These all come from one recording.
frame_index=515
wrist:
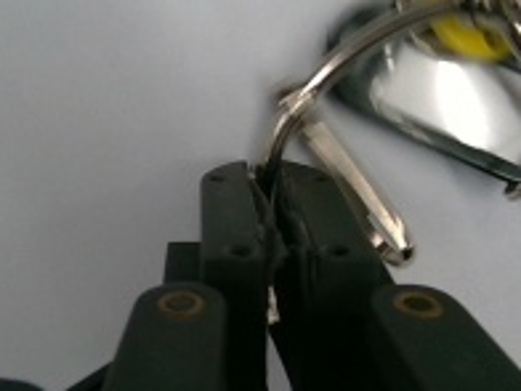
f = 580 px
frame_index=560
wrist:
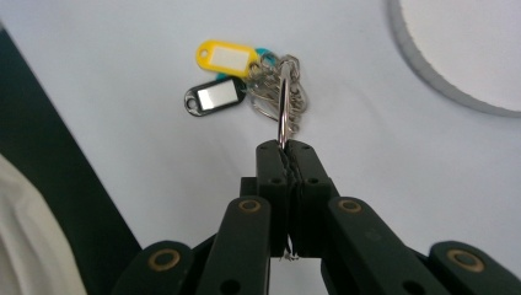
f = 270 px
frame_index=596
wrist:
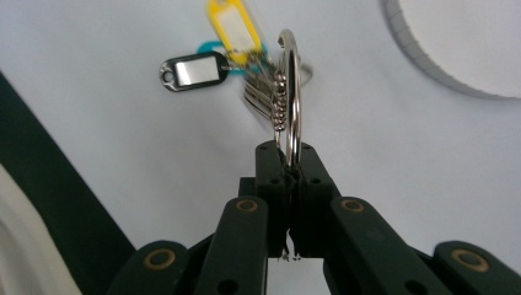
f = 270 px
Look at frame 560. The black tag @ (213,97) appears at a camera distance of 0.19 metres.
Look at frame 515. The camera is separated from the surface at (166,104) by 0.11 metres.
